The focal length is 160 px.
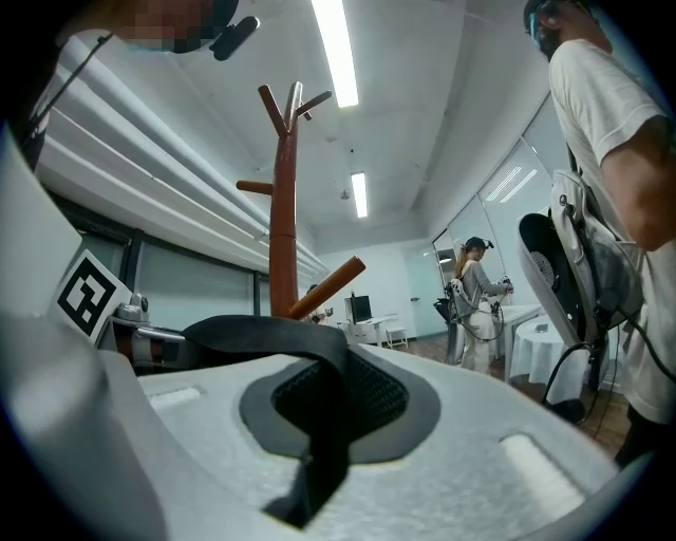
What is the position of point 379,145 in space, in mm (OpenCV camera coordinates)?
(663, -2055, 2234)

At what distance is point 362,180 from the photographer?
224.9 centimetres

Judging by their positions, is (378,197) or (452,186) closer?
(452,186)

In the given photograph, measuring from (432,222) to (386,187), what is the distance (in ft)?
4.914

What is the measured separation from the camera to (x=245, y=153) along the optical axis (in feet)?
6.074

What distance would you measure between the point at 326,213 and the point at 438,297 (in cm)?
357.8

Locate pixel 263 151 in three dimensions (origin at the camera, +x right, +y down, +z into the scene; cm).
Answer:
(-116.1, -177.7, 197.1)

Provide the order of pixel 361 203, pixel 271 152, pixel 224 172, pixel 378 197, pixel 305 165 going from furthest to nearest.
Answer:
pixel 378 197 > pixel 361 203 > pixel 305 165 > pixel 271 152 > pixel 224 172

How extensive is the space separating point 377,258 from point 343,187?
6.543ft

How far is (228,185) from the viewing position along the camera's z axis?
39.52 inches

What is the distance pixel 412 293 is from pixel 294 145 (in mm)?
4135

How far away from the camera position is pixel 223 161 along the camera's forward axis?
1.492 metres

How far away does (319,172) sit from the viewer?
8.662 feet

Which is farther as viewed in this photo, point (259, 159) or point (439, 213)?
point (439, 213)

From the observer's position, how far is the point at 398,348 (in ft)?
10.965

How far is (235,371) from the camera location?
6.1 cm

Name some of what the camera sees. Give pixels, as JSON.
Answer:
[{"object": "cloth", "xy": [322, 424]}]

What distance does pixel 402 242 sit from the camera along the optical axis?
413.3 centimetres
